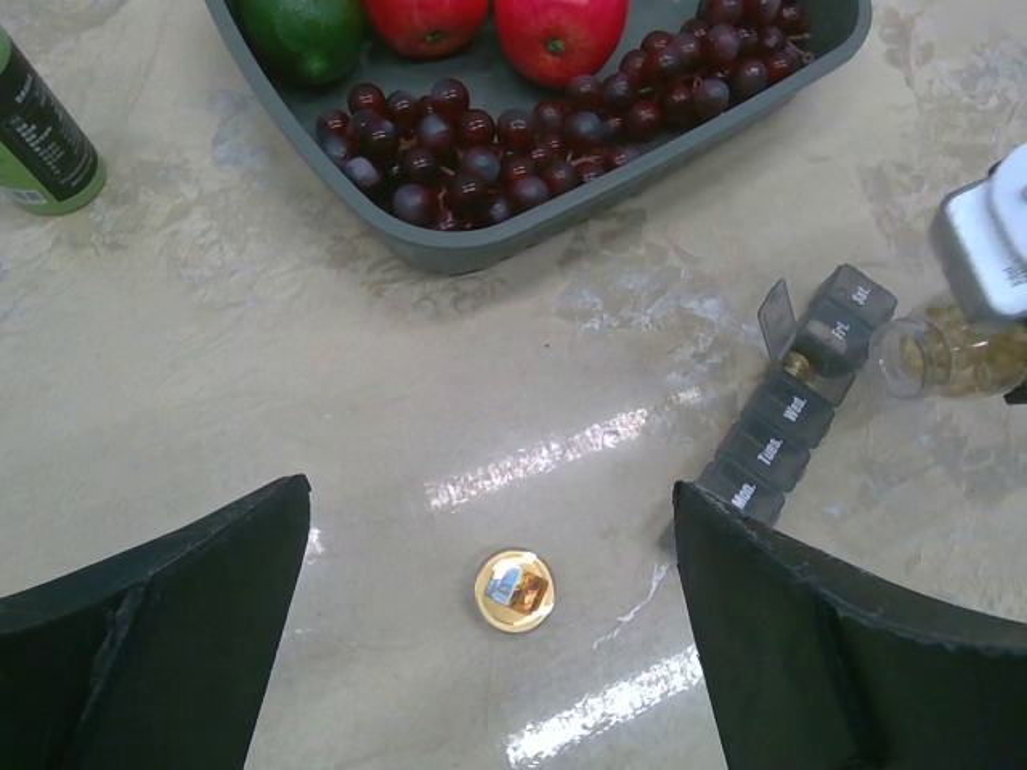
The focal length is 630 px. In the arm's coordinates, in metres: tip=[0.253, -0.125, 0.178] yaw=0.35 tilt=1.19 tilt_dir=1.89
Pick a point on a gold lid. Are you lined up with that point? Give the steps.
Gold lid: pixel (515, 592)
Where the gripper would land, going straight down: (469, 557)
Error right in the image ≈ 0.021 m
Error up in the image ≈ -0.016 m
Image right, in the arm's axes = (cos(yaw), sin(yaw)) = (cos(0.35), sin(0.35)) = (0.939, 0.343)
Image up, in the arm's axes = (-sin(yaw), cos(yaw)) = (-0.343, 0.939)
Move = error right · image right + error up · image up = 0.021 · (0.939, 0.343) + (-0.016) · (-0.343, 0.939) = (0.025, -0.008) m
Goal = tip + move = (0.253, -0.125) + (0.025, -0.008) = (0.278, -0.133) m
Distance to move = √(0.025² + (-0.008)²) = 0.026 m
Lined up (within 0.02 m)? 0.026 ≥ 0.02, so no
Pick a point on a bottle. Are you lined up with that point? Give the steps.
Bottle: pixel (928, 353)
Where the gripper would land, going straight down: (469, 557)
Error right in the image ≈ 0.189 m
Error up in the image ≈ 0.078 m
Image right, in the arm's axes = (cos(yaw), sin(yaw)) = (cos(0.35), sin(0.35)) = (0.939, 0.343)
Image up, in the arm's axes = (-sin(yaw), cos(yaw)) = (-0.343, 0.939)
Move = error right · image right + error up · image up = 0.189 · (0.939, 0.343) + 0.078 · (-0.343, 0.939) = (0.151, 0.138) m
Goal = tip + move = (0.253, -0.125) + (0.151, 0.138) = (0.404, 0.013) m
Distance to move = √(0.151² + 0.138²) = 0.205 m
Lined up (within 0.02 m)? 0.205 ≥ 0.02, so no
